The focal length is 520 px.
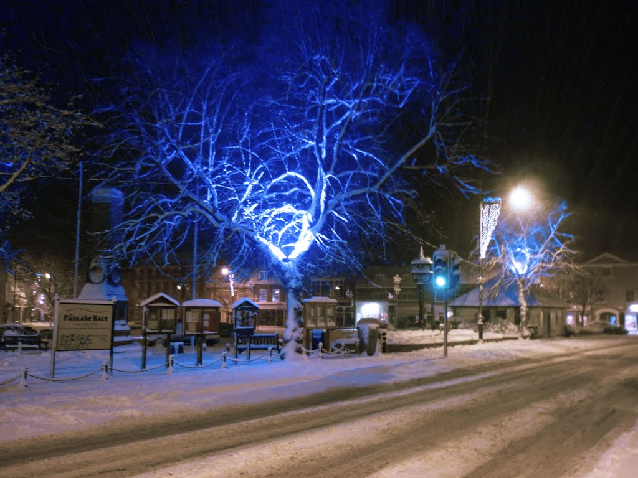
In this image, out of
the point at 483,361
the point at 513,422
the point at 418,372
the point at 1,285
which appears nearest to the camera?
the point at 513,422

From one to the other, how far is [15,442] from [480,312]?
31.3 metres

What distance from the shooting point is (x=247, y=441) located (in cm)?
884

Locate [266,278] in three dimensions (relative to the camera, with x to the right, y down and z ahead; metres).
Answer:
(-7.75, 5.82, 76.31)

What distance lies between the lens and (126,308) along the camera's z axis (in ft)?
102

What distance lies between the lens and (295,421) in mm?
10539

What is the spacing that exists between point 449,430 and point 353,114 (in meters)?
14.4

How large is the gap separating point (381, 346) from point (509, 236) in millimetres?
22125

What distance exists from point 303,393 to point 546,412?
615cm

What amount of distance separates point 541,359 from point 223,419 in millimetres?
19735

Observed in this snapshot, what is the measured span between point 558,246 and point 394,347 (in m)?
23.1

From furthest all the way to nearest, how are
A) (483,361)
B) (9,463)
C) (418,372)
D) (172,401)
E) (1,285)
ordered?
(1,285), (483,361), (418,372), (172,401), (9,463)

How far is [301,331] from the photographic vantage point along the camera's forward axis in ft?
74.2

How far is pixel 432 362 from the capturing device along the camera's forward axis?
2211 cm

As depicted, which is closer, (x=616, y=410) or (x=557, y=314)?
(x=616, y=410)

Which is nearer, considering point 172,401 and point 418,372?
point 172,401

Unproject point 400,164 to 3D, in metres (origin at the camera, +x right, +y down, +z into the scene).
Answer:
(3.44, -3.13, 21.77)

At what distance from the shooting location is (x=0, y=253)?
27672 millimetres

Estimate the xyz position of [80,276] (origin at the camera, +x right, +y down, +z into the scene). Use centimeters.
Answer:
(-2185, 345, 4741)

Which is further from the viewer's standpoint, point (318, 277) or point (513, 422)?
point (318, 277)

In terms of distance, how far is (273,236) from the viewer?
25.2 metres

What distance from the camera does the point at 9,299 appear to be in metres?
68.7

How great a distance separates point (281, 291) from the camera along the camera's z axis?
75562 millimetres
